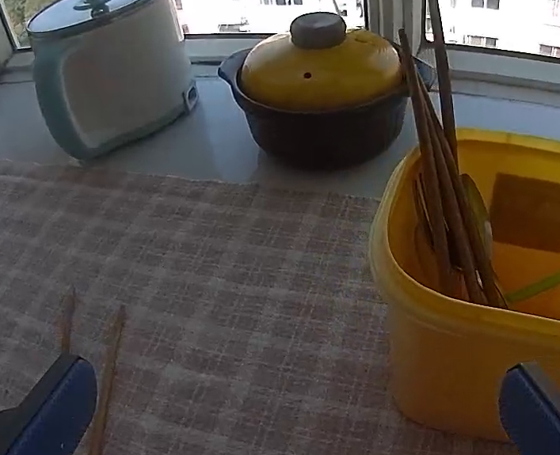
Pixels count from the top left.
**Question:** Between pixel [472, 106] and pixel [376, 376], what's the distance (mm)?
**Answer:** ~338 mm

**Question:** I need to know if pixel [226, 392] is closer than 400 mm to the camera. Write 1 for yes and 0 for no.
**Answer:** 1

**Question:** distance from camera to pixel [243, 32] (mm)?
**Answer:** ~620 mm

